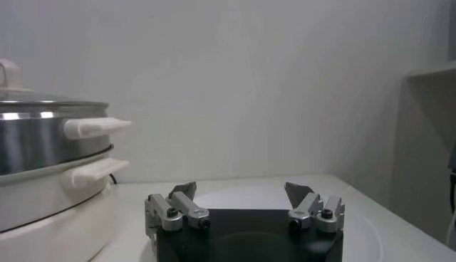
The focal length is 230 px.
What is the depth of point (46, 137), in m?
0.26
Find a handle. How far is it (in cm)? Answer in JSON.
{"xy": [81, 128], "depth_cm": 27.7}
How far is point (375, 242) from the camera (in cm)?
29.4
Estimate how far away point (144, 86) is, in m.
0.65
